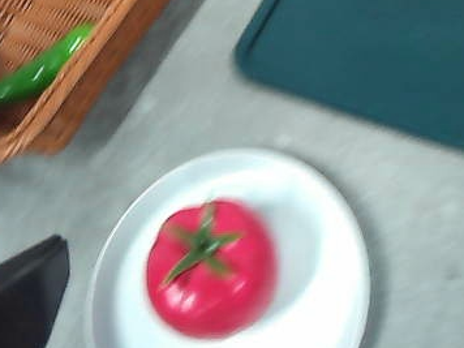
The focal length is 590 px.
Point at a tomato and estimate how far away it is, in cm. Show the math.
Location: (211, 263)
Edges: (194, 207), (228, 334)
Span in pixels = √((228 − 194)² + (334 − 207)²) = 131 px
Actual span ≈ 7.4 cm
Depth = focal length × actual span / span in pixels = 590 × 7.4 / 131 = 33.3 cm
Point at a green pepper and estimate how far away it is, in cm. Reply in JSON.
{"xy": [29, 81], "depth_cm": 47.6}
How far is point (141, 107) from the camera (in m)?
0.477
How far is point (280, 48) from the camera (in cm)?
46.0
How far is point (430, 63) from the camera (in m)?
0.413
